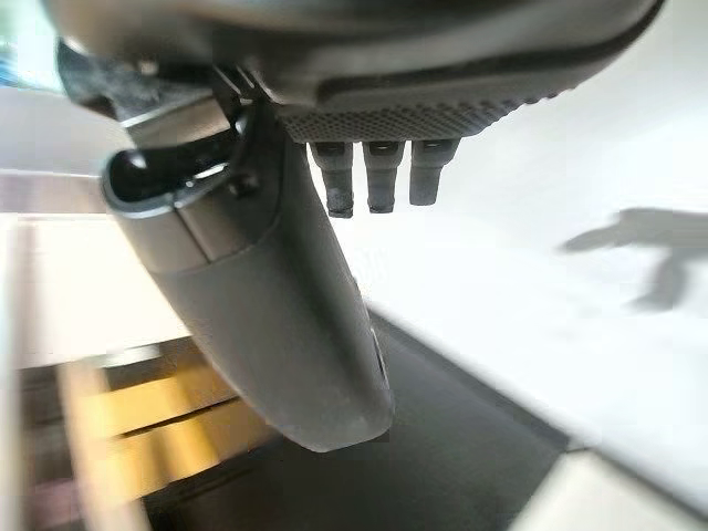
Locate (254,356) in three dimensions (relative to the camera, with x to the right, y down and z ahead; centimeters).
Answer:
(-2.2, 1.8, 7.6)

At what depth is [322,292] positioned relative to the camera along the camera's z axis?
7.5 cm

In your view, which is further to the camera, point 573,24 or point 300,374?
point 300,374

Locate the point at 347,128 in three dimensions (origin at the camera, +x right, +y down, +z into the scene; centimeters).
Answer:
(-0.1, -3.3, 7.4)

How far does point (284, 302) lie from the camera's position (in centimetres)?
7.0

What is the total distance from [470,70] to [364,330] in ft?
0.211

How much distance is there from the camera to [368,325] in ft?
0.319

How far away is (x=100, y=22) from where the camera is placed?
41 mm

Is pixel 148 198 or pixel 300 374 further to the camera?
pixel 300 374

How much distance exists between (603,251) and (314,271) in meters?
0.766

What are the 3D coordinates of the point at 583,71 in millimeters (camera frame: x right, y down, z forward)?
(35, -32, 51)

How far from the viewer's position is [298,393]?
0.284ft

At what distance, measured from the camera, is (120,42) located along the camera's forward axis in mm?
43

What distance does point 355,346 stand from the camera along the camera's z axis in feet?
0.292

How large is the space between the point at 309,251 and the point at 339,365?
0.109 feet

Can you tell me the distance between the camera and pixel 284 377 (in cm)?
8.2

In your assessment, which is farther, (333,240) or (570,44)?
(333,240)

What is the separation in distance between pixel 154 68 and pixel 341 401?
83 millimetres

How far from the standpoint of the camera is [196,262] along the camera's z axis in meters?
0.060

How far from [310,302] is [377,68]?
0.045 metres
